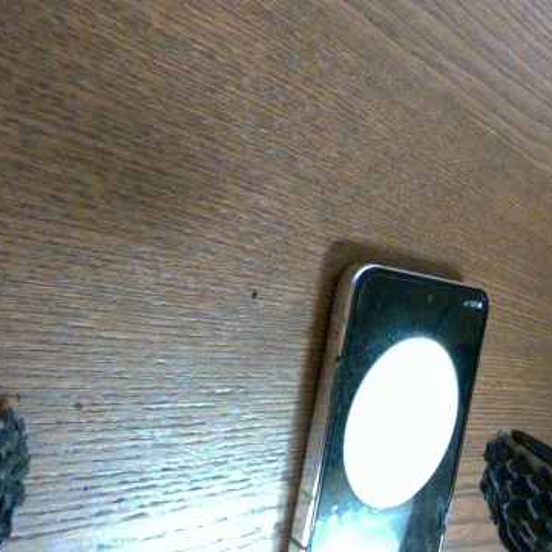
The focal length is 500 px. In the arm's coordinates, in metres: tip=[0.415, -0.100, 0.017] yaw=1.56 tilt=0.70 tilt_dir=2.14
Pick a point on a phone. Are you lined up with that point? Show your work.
Phone: at (408, 315)
Going straight down, the gripper lands at: (185, 405)
Error right in the picture ~ 0.072 m
Error up in the picture ~ 0.017 m
Picture right, in the arm's axes = (cos(yaw), sin(yaw)) = (cos(1.56), sin(1.56)) = (0.011, 1.000)
Picture up, in the arm's axes = (-sin(yaw), cos(yaw)) = (-1.000, 0.011)
Move = error right * picture right + error up * picture up = 0.072 * (0.011, 1.000) + 0.017 * (-1.000, 0.011) = (-0.016, 0.072) m
Target = tip + move = (0.415, -0.100) + (-0.016, 0.072) = (0.399, -0.028) m
Distance to move = sqrt((-0.016)**2 + 0.072**2) = 0.074 m
Lined up (within 0.02 m)? 0.074 >= 0.02, so no
